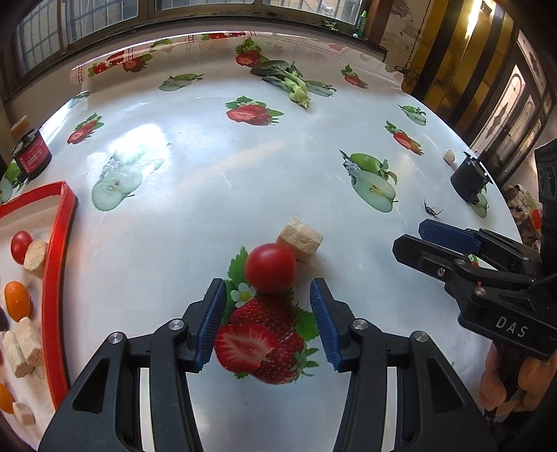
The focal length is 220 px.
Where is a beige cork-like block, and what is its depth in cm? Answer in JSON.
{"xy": [300, 240], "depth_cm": 13.8}
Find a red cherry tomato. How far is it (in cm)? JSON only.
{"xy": [271, 267], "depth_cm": 12.3}
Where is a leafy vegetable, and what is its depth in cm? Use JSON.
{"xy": [295, 83], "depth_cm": 28.9}
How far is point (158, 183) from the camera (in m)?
0.175
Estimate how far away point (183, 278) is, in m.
0.136
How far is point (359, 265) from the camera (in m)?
0.159
